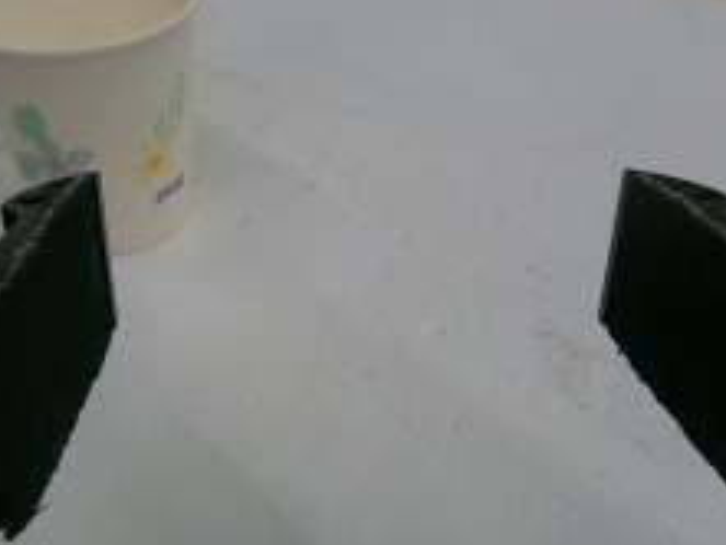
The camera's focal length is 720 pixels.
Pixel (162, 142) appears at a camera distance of 8.4 in.
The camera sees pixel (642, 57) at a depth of 13.7 in.
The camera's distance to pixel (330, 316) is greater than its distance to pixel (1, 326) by 5.7 in.
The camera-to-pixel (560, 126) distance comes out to 11.9 in.
